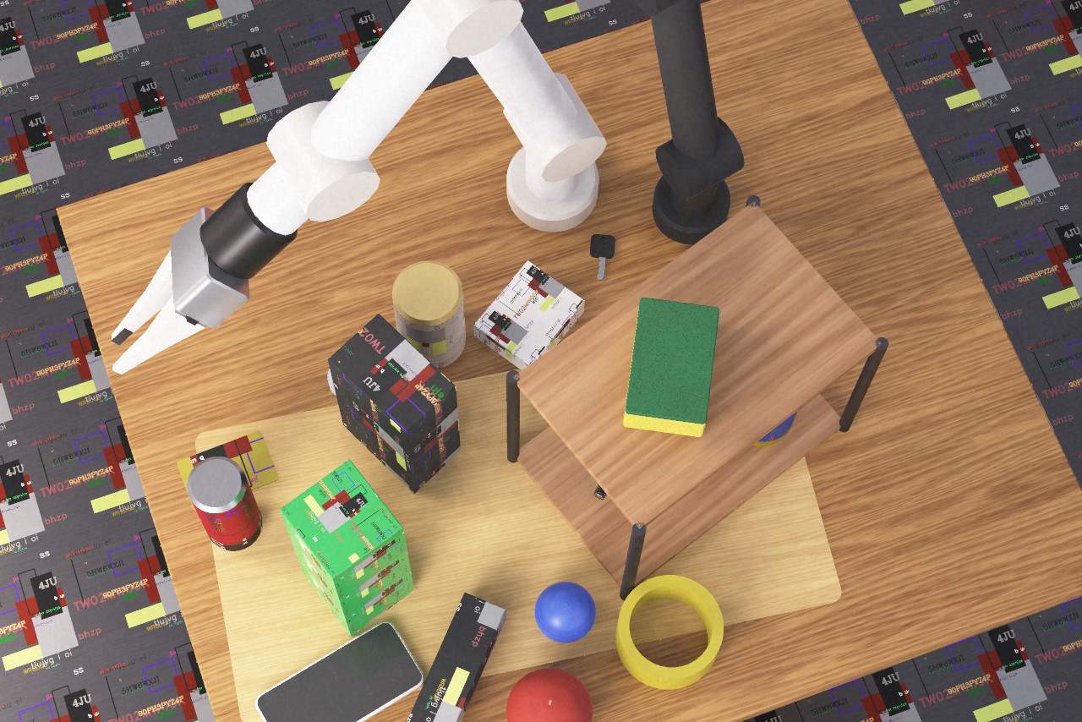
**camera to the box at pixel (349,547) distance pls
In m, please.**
1.73 meters

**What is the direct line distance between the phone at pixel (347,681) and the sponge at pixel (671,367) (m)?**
0.44 meters

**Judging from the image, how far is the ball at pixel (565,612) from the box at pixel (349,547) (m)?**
0.24 meters

